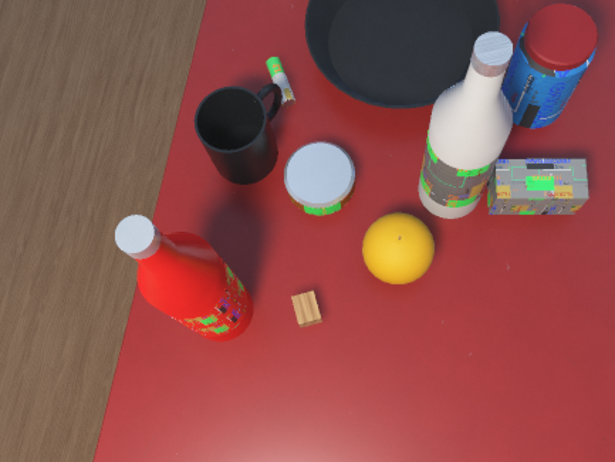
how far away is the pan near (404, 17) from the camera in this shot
34.6 inches
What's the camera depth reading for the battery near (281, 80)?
33.5 inches
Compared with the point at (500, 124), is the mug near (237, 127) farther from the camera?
Yep
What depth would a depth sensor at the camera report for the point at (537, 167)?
29.3 inches
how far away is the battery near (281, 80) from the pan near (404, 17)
7.2 inches
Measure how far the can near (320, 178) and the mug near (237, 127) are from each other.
5.5 inches
